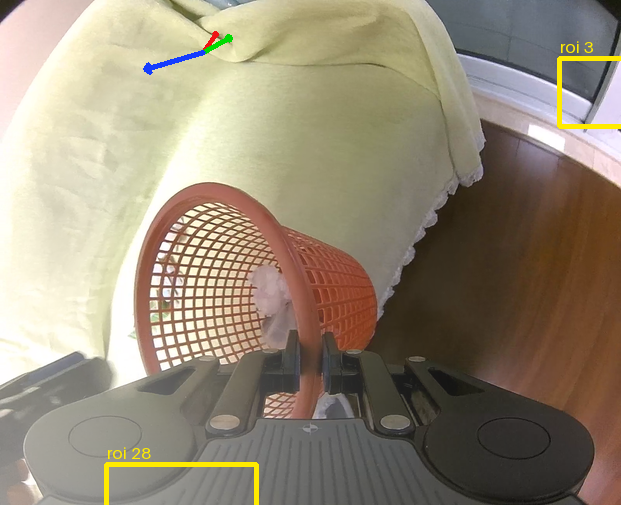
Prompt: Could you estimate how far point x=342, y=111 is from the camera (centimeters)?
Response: 41.9

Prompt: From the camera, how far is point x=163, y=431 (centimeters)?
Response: 4.9

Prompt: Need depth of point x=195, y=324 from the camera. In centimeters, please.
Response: 22.4

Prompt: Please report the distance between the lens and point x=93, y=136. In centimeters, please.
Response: 43.5

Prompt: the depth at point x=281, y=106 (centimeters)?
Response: 47.7

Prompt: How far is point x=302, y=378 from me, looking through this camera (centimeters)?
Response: 11.3

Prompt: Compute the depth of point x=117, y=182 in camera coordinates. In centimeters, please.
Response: 54.5

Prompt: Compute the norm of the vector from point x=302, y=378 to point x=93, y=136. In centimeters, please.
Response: 64.7

